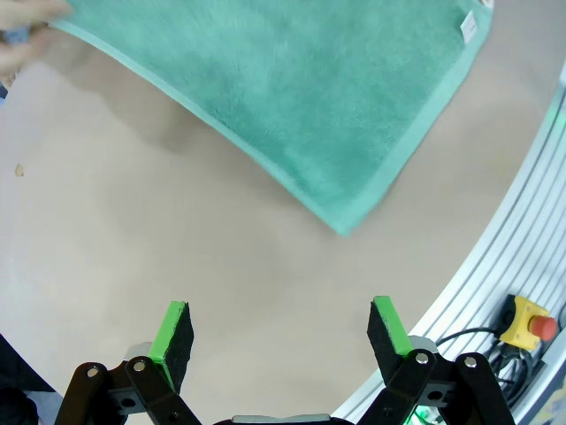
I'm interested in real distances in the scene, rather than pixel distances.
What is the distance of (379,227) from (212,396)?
0.879 ft

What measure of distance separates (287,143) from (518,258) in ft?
1.462

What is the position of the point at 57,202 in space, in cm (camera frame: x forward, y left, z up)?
(31.4, 26.4, 1.8)

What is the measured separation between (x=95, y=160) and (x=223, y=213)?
159mm

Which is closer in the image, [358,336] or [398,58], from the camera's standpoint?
[398,58]

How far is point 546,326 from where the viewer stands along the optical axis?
13.82 inches

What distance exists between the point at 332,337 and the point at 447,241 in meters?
0.158

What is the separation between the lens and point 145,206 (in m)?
0.312

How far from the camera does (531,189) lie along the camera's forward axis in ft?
1.407

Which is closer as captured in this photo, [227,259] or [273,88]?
[273,88]

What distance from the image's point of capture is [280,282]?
1.034ft

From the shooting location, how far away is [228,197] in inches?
12.15

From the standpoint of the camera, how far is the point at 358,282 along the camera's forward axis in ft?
1.027

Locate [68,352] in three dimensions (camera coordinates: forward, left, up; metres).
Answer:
(0.333, 0.284, -0.179)

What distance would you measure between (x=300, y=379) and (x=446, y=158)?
0.934 ft

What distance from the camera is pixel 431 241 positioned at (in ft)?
1.008

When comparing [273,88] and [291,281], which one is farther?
[291,281]

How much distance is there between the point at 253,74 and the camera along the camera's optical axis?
0.944 feet

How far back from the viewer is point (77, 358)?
333mm

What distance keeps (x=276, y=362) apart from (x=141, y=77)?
340mm

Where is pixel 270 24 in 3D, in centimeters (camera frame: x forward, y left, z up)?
(28.0, 1.2, 19.2)
